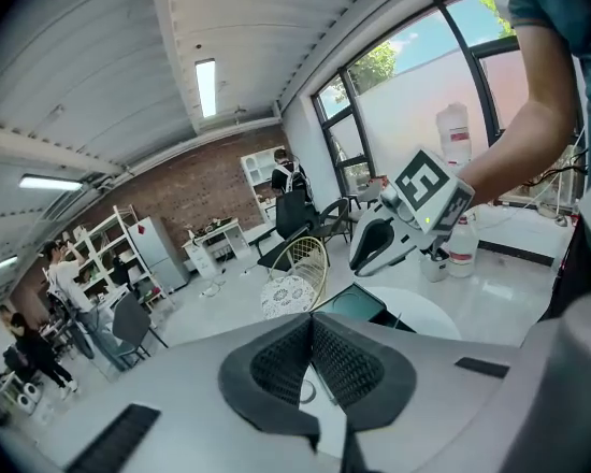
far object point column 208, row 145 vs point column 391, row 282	Point column 208, row 145
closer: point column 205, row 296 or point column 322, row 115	Point column 205, row 296
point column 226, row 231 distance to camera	4.55 metres
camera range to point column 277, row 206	2.68 metres
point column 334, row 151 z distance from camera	4.24 metres
